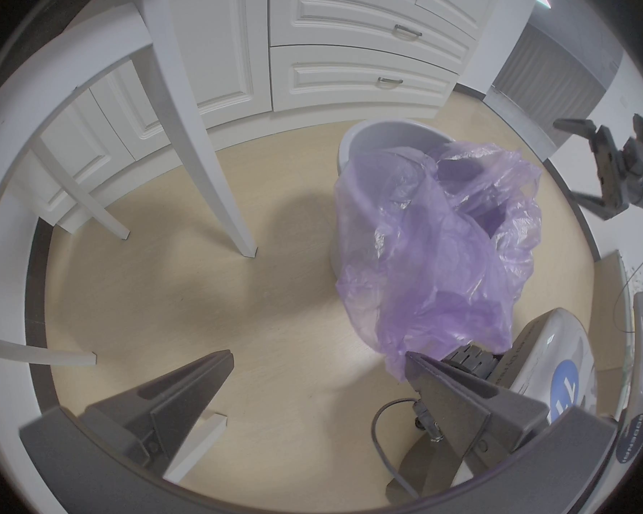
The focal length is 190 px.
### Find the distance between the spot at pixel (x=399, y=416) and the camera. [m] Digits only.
0.272

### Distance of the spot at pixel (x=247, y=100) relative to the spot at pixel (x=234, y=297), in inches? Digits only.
19.1

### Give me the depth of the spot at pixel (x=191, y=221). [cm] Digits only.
38.0

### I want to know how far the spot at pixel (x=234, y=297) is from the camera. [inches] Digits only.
12.9

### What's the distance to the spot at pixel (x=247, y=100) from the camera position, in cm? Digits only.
37.6

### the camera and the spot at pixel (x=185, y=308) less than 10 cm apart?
No.

